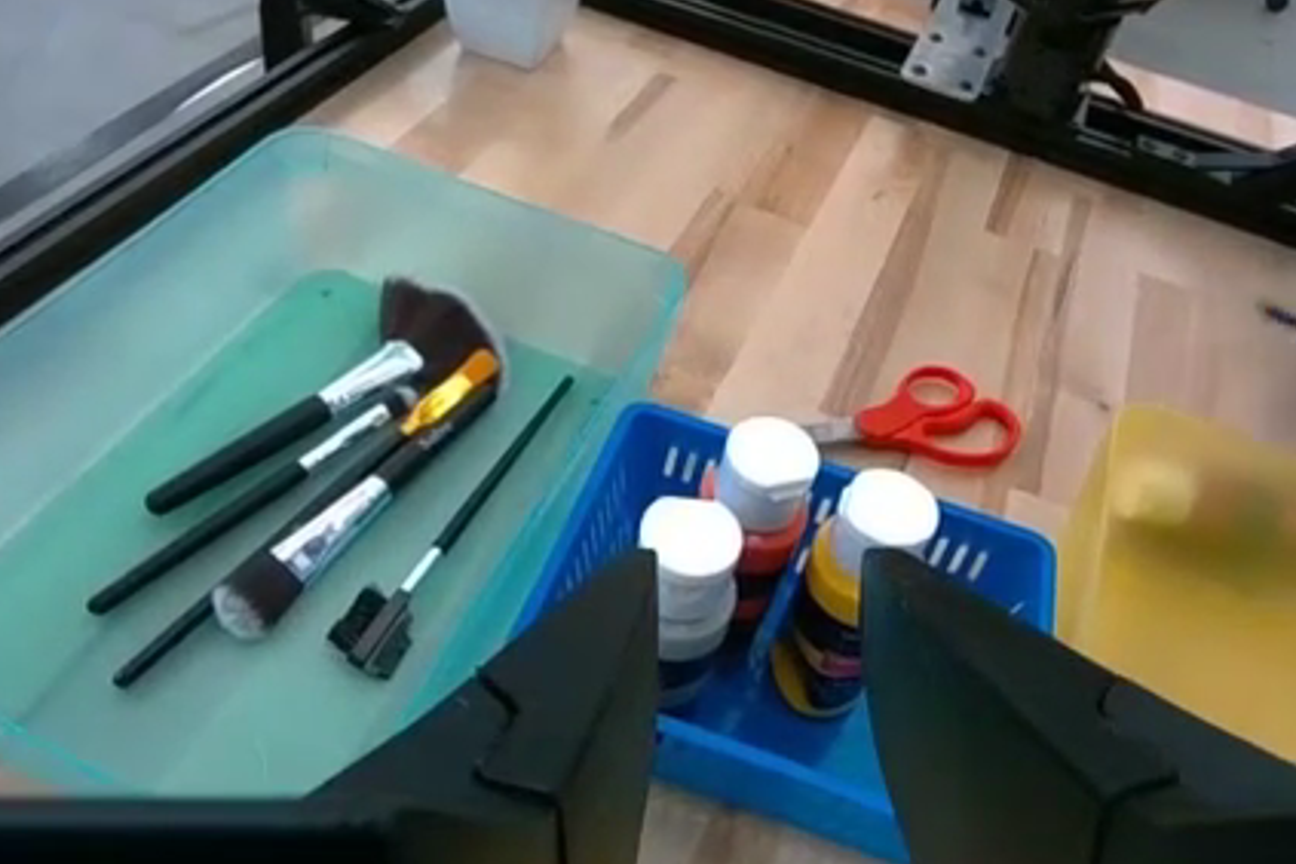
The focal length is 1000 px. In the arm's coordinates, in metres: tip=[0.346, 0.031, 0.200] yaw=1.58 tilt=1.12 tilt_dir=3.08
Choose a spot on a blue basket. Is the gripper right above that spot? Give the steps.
Blue basket: at (776, 761)
Going straight down, the gripper lands: below the image
Gap right in the image: about 0.041 m
Gap up in the image: about 0.055 m
Image right, in the arm's axes = (cos(yaw), sin(yaw)) = (cos(1.58), sin(1.58)) = (-0.009, 1.000)
Image up, in the arm's axes = (-sin(yaw), cos(yaw)) = (-1.000, -0.009)
Move = gap right * image right + gap up * image up = 0.041 * (-0.009, 1.000) + 0.055 * (-1.000, -0.009) = (-0.055, 0.041) m
Goal = tip + move = (0.346, 0.031) + (-0.055, 0.041) = (0.291, 0.072) m
Length of the move = sqrt((-0.055)^2 + 0.041^2) = 0.069 m
Lined up (within 0.02 m)? 0.069 >= 0.02, so no
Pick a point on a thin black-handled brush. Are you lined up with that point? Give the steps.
Thin black-handled brush: at (369, 635)
Going straight down, the gripper lands: below the image
Gap right in the image: about -0.083 m
Gap up in the image: about 0.111 m
Image right, in the arm's axes = (cos(yaw), sin(yaw)) = (cos(1.58), sin(1.58)) = (-0.009, 1.000)
Image up, in the arm's axes = (-sin(yaw), cos(yaw)) = (-1.000, -0.009)
Move = gap right * image right + gap up * image up = -0.083 * (-0.009, 1.000) + 0.111 * (-1.000, -0.009) = (-0.110, -0.084) m
Goal = tip + move = (0.346, 0.031) + (-0.110, -0.084) = (0.236, -0.053) m
Length of the move = sqrt((-0.110)^2 + (-0.084)^2) = 0.138 m
Lined up (within 0.02 m)? 0.138 >= 0.02, so no
